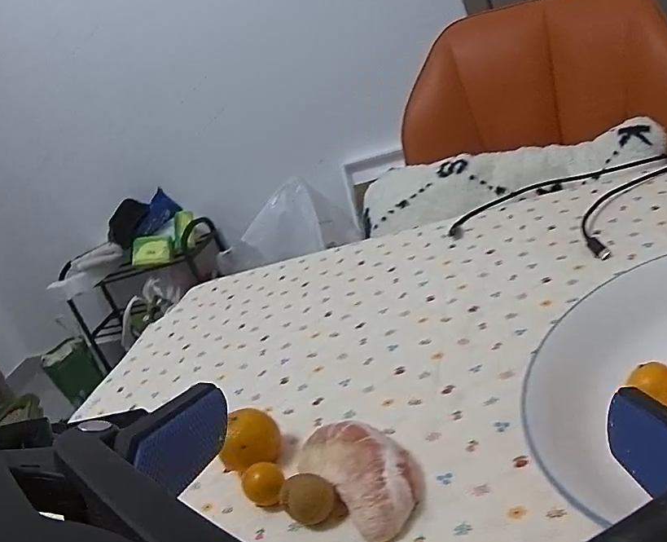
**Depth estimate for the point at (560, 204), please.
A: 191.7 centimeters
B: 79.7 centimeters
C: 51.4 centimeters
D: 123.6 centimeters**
C

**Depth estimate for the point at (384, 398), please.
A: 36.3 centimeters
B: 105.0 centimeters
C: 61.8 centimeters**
A

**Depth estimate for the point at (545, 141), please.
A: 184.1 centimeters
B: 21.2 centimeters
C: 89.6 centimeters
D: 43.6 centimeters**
C

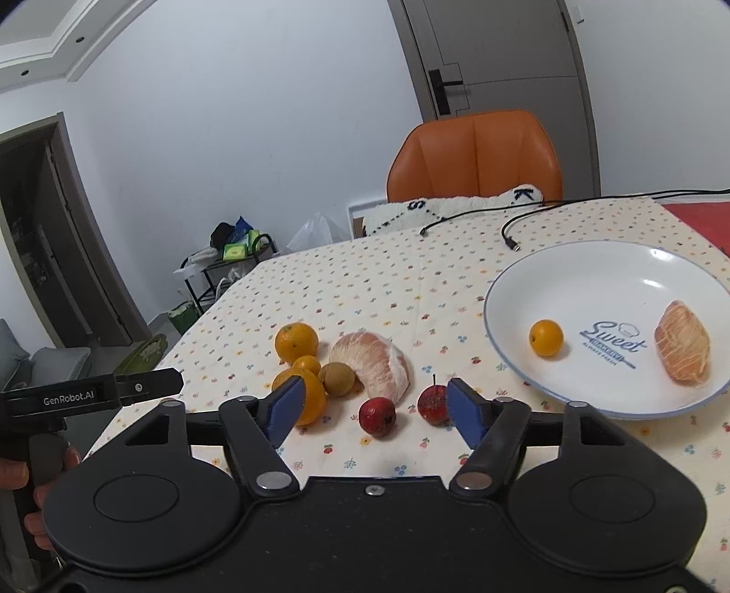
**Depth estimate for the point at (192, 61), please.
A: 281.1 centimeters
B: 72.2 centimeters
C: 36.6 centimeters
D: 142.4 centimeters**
D

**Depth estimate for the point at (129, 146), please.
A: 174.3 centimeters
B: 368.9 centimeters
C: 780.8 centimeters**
A

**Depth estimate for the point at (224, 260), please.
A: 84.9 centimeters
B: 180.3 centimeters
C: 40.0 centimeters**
B

